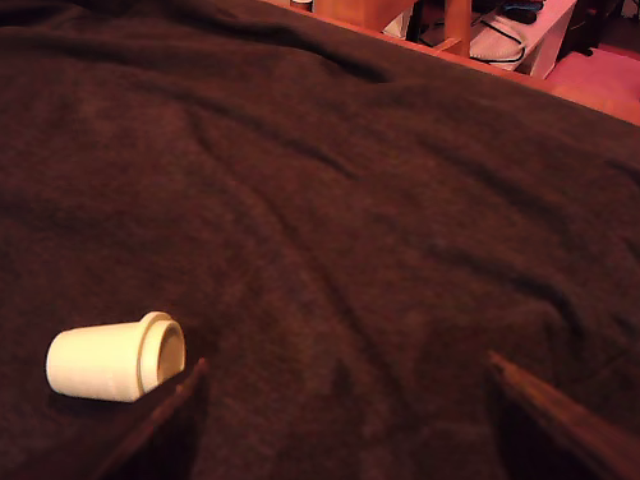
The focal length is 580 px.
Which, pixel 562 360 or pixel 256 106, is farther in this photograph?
pixel 256 106

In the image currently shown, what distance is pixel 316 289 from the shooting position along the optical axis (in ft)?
0.905

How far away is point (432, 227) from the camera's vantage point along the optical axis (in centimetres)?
31.9

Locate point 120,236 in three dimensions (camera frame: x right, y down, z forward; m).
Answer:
(-0.101, -0.002, 0.294)

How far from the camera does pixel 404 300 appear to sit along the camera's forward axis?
276 mm

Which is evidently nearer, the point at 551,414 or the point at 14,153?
the point at 551,414

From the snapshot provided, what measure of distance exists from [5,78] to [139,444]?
39.3cm

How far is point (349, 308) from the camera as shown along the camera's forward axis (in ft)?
0.882

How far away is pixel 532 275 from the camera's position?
0.292 meters

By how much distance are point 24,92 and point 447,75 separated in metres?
0.304

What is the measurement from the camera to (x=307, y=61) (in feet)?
1.528

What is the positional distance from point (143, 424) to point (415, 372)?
16.2cm

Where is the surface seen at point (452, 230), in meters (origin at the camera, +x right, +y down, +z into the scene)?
(0.073, -0.005, 0.318)

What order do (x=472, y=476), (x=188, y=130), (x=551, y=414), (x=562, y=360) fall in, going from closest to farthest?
(x=551, y=414) → (x=472, y=476) → (x=562, y=360) → (x=188, y=130)

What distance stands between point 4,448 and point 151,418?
13.7cm

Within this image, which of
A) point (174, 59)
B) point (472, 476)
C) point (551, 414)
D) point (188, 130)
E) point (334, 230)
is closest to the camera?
point (551, 414)

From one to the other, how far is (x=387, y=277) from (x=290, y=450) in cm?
10.4

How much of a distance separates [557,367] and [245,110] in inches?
10.04

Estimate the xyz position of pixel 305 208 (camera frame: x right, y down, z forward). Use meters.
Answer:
(-0.008, -0.018, 0.323)

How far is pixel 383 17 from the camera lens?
609 mm

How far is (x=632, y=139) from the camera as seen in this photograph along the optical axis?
39.5cm

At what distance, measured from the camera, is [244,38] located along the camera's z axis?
49.8 cm

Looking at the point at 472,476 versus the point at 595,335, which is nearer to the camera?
the point at 472,476
